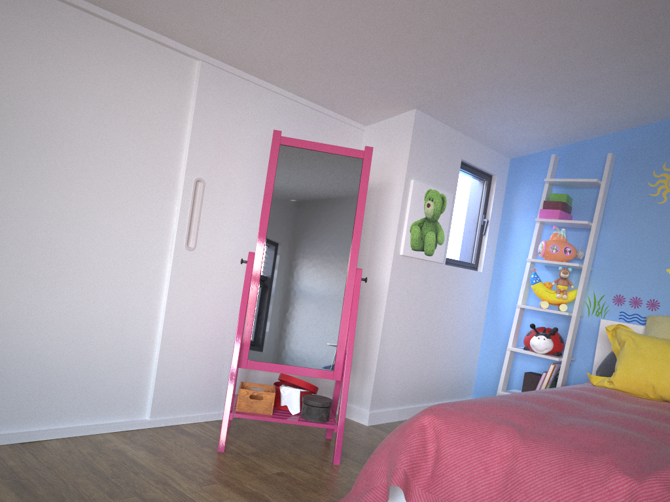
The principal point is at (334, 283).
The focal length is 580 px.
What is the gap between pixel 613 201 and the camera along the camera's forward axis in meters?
3.70

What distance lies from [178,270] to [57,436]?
871 mm

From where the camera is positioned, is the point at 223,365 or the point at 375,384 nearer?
the point at 223,365

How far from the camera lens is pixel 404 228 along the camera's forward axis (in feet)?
11.1

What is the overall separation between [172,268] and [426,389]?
189cm

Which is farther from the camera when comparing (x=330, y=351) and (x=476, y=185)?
(x=476, y=185)

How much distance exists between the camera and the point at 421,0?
2.30 m

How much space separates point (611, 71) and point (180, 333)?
8.22 feet

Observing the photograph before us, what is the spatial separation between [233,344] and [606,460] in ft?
6.18

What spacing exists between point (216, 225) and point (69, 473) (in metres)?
1.29

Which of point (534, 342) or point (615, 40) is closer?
point (615, 40)

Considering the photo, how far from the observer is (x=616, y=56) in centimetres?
277

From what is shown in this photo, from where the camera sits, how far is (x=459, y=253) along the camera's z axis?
13.0ft

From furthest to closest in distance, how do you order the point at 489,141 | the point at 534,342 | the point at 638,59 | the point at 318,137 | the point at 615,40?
the point at 489,141 → the point at 534,342 → the point at 318,137 → the point at 638,59 → the point at 615,40

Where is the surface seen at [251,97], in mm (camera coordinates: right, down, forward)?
(-419, -935, 2913)

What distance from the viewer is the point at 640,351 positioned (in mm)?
2937

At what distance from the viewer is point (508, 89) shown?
310 centimetres

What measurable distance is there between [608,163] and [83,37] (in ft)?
9.99

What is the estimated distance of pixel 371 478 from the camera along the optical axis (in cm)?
204

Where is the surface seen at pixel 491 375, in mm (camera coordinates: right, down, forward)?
(1126, 666, 4162)

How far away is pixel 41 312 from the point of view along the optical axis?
2.32 m

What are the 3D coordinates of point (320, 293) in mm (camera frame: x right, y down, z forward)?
(-67, 49, 2761)

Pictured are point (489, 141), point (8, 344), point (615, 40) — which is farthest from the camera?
point (489, 141)
